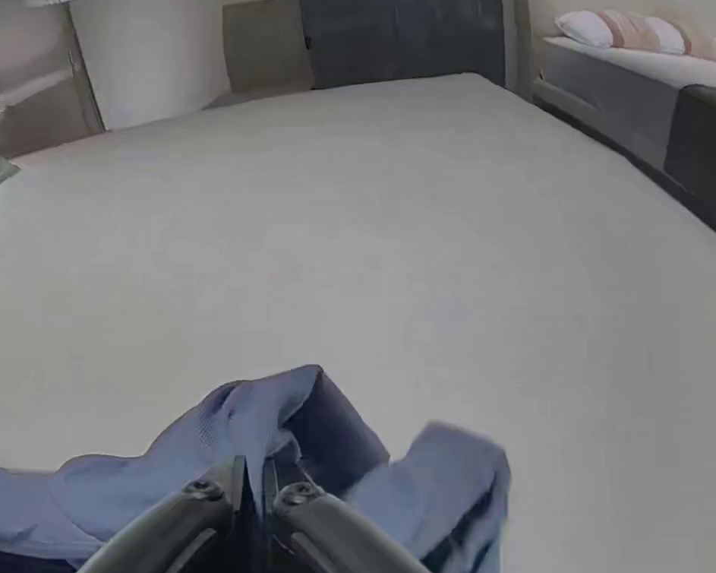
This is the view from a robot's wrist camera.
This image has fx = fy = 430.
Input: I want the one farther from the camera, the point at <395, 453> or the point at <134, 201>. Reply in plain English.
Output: Given the point at <395, 453> and the point at <134, 201>, the farther one from the lens is the point at <134, 201>.
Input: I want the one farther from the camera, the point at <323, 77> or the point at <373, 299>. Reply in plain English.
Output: Given the point at <323, 77> and the point at <373, 299>, the farther one from the lens is the point at <323, 77>.
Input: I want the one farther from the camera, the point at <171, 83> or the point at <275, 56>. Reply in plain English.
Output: Given the point at <171, 83> and the point at <275, 56>, the farther one from the lens is the point at <171, 83>.
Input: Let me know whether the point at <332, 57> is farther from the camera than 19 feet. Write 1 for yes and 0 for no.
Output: 0
